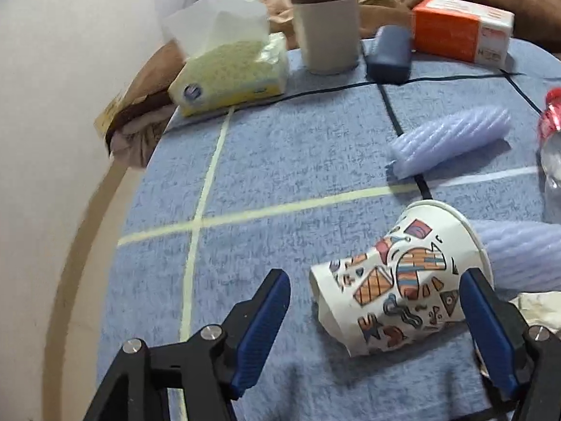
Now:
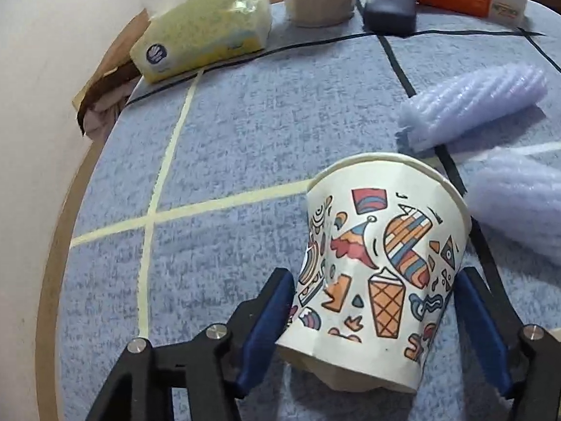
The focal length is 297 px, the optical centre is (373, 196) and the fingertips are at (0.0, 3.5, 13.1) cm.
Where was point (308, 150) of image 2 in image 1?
[320, 177]
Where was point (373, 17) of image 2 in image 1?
[374, 68]
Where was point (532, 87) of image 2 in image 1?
[495, 125]
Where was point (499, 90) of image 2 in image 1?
[464, 130]
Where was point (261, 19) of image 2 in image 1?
[281, 68]
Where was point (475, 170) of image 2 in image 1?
[443, 193]
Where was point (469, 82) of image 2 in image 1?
[440, 125]
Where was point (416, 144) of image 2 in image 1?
[397, 173]
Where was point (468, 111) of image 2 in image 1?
[437, 148]
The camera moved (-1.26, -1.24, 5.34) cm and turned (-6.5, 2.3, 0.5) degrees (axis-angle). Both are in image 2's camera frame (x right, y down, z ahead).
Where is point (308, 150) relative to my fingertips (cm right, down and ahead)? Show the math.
Match in image 1: (320, 177)
Lens distortion: small
Without the rotation = (320, 177) rotated by (6.5, -2.3, -0.5) degrees = (306, 143)
Disparity in y = 143 - 150 = -7 px, too small to triangulate
Estimated depth ≈ 15.8 cm
Right of the camera = (x - centre x) × depth / focal length = (308 - 373) × 15.8 / 297 = -3.5 cm
Down from the camera = (y - centre y) × depth / focal length = (150 - 196) × 15.8 / 297 = -2.4 cm
From the fingertips = (right, down, depth) - fingertips = (-3.5, -2.4, 15.8) - (0.0, 3.5, 13.1) = (-3.5, -5.9, 2.7) cm
Is that point where the fingertips would close? no
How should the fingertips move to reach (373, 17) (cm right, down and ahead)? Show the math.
Match in image 1: (374, 68)
Lens distortion: significant, but it mostly cancels in the depth
Without the rotation = (374, 68) rotated by (6.5, -2.3, -0.5) degrees = (360, 26)
Disparity in x = 360 - 373 = -13 px
Pixels from centre = 360 - 373 = -13 px
Depth = (focal length × move right - pixels from centre × move ahead) / disparity = (297 × (-1.26) - (-13) × 5.34) / (-13) = (-374.22 - (-69.42)) / (-13) = -304.8 / (-13) = 23.4 cm
Right of the camera ≈ 0.0 cm
Down from the camera ≈ -16.2 cm
From the fingertips = (right, down, depth) - fingertips = (0.0, -16.2, 23.4) - (0.0, 3.5, 13.1) = (0.0, -19.7, 10.3) cm
Is that point where the fingertips would close? no
